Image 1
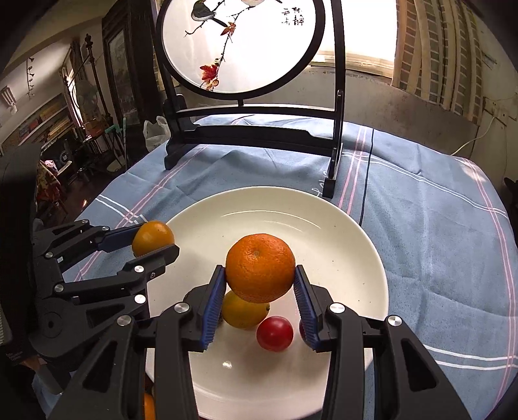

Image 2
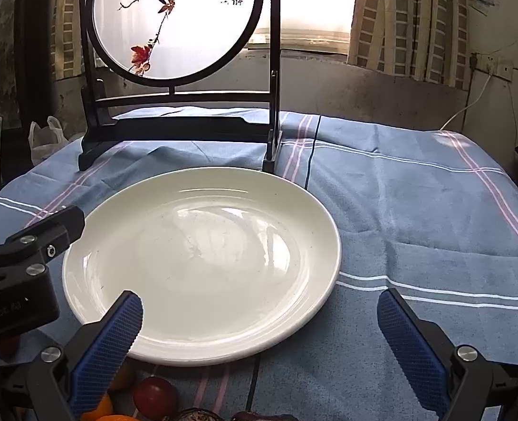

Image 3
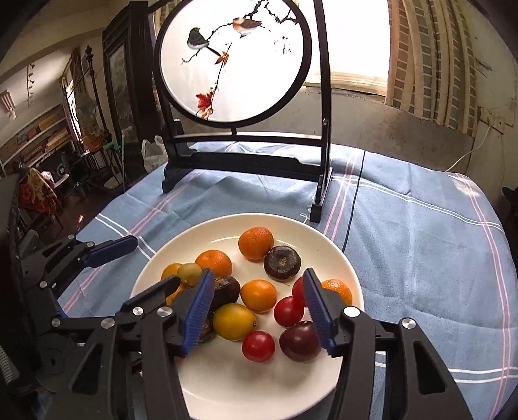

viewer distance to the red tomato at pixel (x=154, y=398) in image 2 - 142 mm.
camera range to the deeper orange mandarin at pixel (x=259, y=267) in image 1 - 106 mm.
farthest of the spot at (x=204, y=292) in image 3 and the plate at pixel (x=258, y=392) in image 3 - The plate at pixel (x=258, y=392) in image 3.
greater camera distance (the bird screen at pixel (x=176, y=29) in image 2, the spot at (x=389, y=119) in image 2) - The spot at (x=389, y=119) in image 2.
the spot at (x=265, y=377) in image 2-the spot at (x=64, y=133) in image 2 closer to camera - The spot at (x=265, y=377) in image 2.
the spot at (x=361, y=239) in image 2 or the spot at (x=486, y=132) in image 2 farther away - The spot at (x=486, y=132) in image 2.
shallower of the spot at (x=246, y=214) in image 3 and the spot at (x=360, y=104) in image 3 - The spot at (x=246, y=214) in image 3.
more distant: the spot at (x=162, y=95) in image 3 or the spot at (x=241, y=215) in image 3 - The spot at (x=162, y=95) in image 3.
